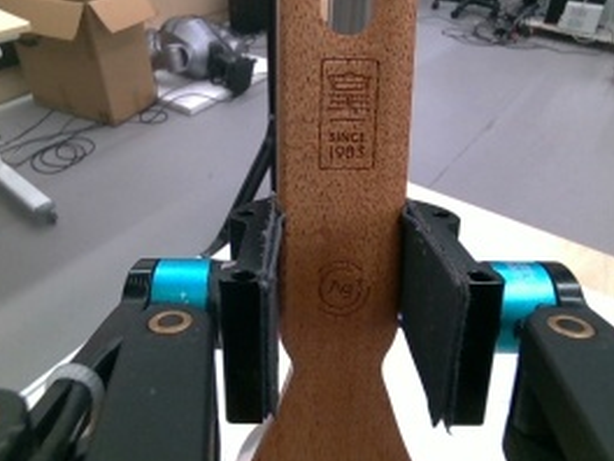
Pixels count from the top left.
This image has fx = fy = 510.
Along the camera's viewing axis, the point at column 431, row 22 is 357.3 cm out.
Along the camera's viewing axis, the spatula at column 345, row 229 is 8.7 cm out.
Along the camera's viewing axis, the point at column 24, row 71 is 230.3 cm out.
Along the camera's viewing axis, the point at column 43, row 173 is 192.1 cm out.
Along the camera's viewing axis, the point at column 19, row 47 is 221.5 cm out.
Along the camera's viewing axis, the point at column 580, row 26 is 316.0 cm out.
